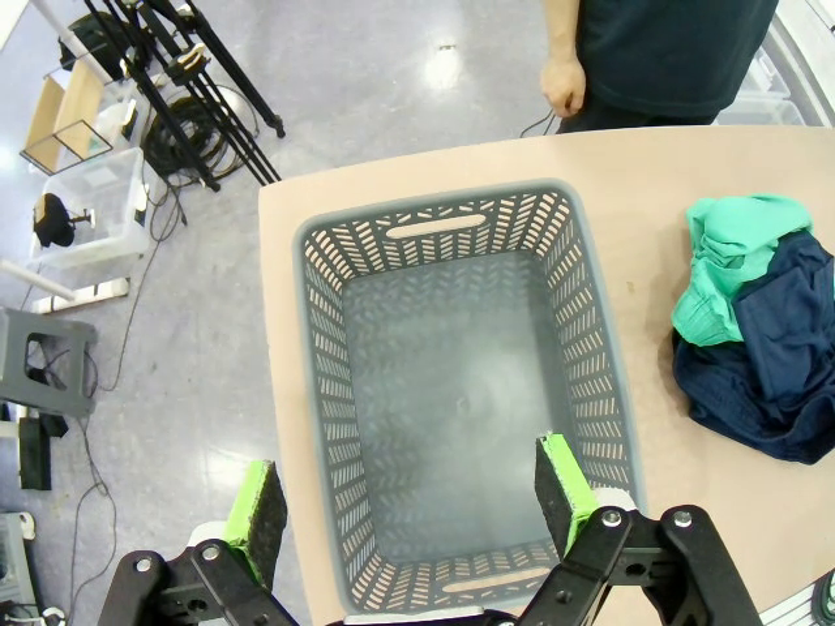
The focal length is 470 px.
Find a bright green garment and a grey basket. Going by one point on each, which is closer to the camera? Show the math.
Bright green garment: pixel (735, 231), depth ≈ 34.9 cm
Grey basket: pixel (459, 338), depth ≈ 44.5 cm
Depths: 34.9 < 44.5
Answer: bright green garment
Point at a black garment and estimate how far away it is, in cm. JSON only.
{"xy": [659, 58], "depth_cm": 56.3}
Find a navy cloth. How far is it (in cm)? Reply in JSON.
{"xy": [761, 390], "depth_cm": 36.5}
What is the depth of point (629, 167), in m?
0.48
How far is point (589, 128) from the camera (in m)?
0.81
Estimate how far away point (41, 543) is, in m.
1.25
